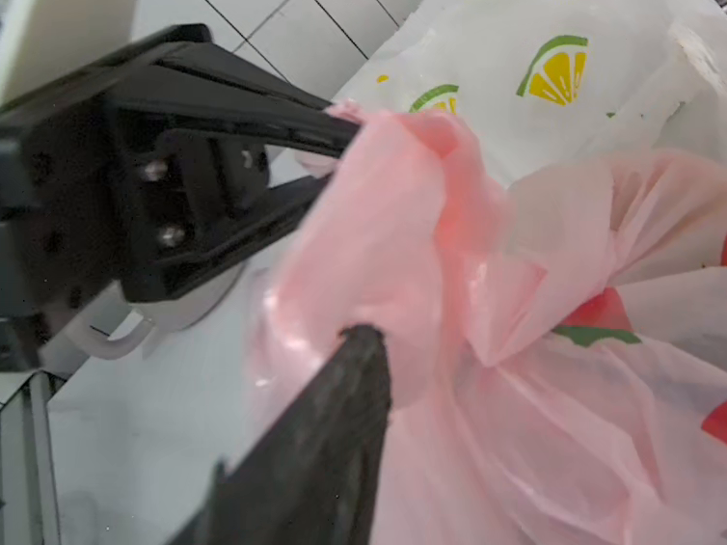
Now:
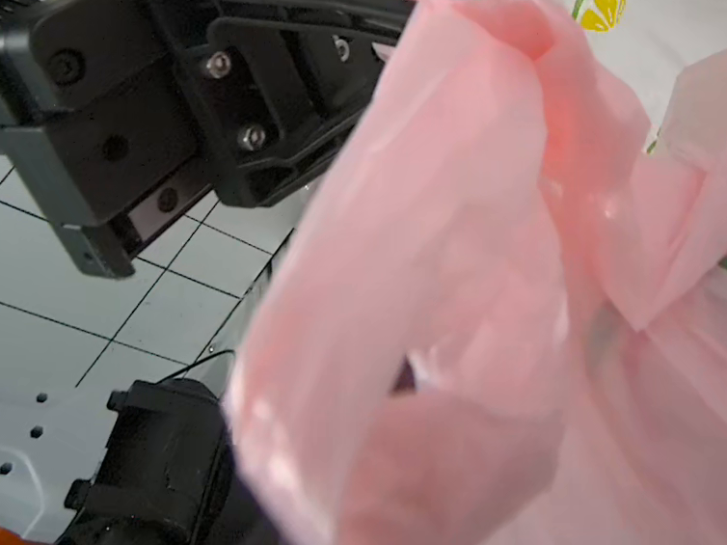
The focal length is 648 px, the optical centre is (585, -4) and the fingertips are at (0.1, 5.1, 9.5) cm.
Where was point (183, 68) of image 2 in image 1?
[125, 172]
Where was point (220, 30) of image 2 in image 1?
[168, 139]
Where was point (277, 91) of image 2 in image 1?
[199, 194]
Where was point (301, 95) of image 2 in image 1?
[217, 199]
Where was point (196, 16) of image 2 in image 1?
[145, 127]
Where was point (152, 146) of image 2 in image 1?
[81, 242]
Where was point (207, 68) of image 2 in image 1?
[146, 173]
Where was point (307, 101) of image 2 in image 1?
[220, 204]
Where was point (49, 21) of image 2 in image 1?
[34, 130]
